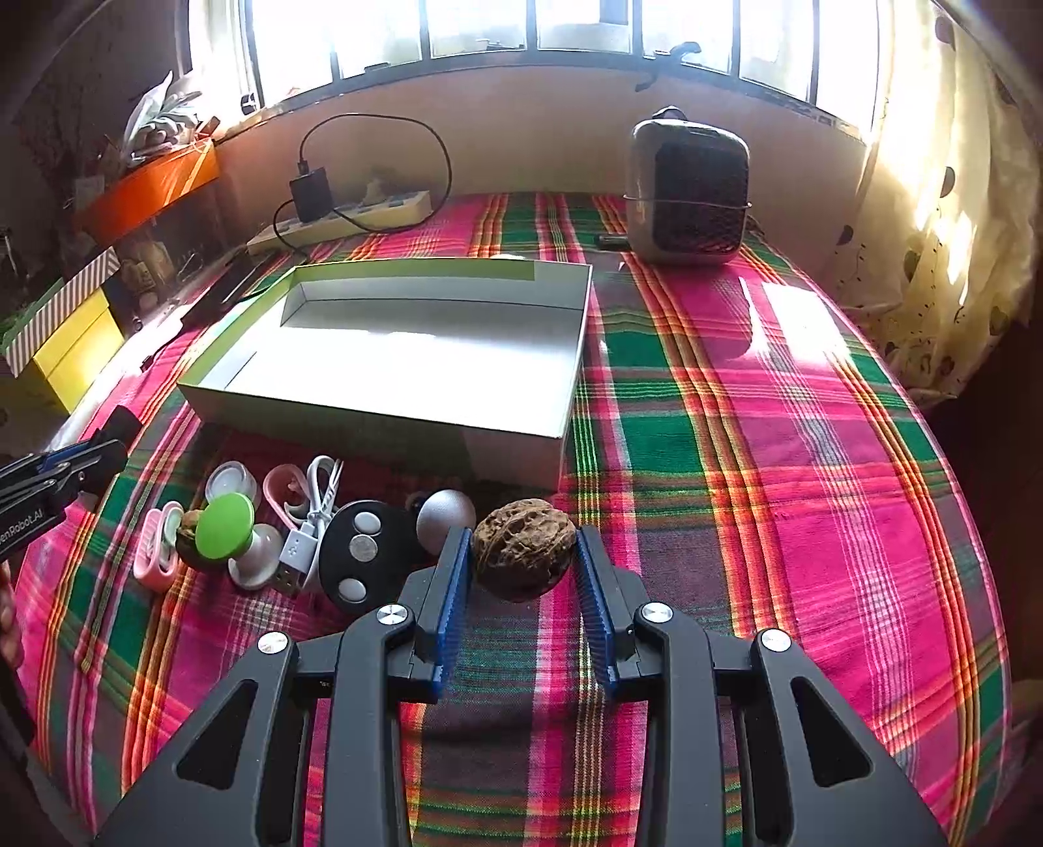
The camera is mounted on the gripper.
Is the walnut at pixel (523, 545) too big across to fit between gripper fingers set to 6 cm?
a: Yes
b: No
b: No

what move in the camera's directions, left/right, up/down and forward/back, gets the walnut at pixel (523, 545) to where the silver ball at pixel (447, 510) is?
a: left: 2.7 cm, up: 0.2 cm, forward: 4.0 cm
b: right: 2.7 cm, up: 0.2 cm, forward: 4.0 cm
a: left: 2.7 cm, up: 0.2 cm, forward: 4.0 cm

